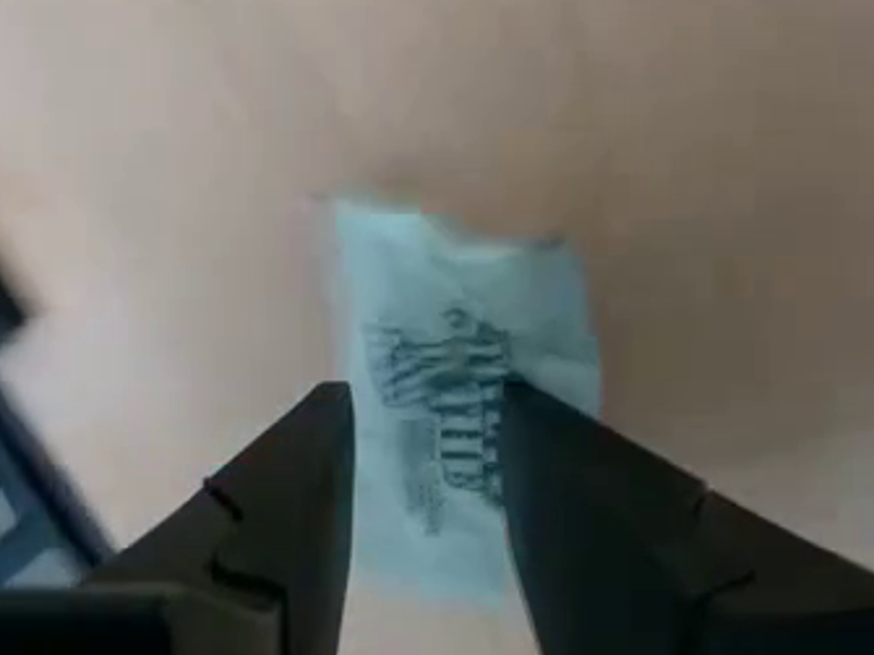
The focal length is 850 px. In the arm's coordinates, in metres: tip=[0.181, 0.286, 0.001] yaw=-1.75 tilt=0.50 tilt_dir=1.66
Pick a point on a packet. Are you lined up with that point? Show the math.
Packet: pixel (455, 319)
Where the gripper would land: (437, 393)
Error right in the image: about 0.002 m
Error up in the image: about 0.012 m
Image right, in the arm's axes = (cos(yaw), sin(yaw)) = (cos(-1.75), sin(-1.75)) = (-0.178, -0.984)
Image up, in the arm's axes = (-sin(yaw), cos(yaw)) = (0.984, -0.178)
Move = error right * image right + error up * image up = 0.002 * (-0.178, -0.984) + 0.012 * (0.984, -0.178) = (0.011, -0.004) m
Goal = tip + move = (0.181, 0.286) + (0.011, -0.004) = (0.192, 0.282) m
Length of the move = sqrt(0.011^2 + (-0.004)^2) = 0.012 m
Lined up (within 0.02 m)? 0.012 < 0.02, so yes
